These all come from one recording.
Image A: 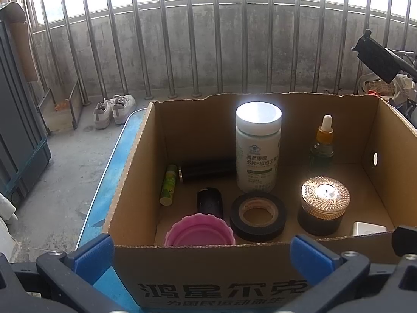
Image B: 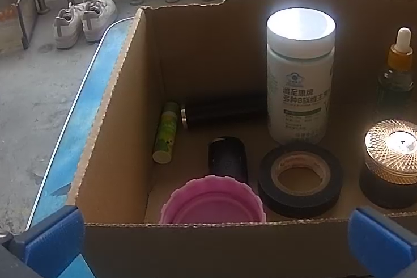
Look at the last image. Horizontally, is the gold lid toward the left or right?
right
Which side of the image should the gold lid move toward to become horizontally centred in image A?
left
